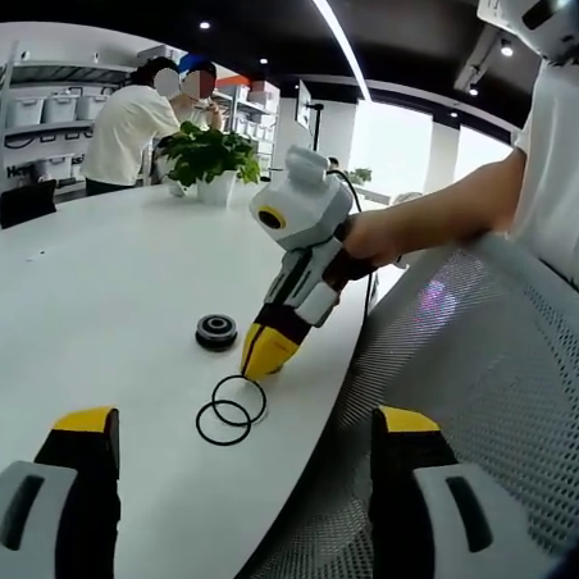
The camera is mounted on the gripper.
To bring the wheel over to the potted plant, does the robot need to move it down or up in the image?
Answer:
Up.
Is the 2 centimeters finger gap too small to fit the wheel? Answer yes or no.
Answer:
Yes.
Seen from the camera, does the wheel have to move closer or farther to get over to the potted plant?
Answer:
Farther.
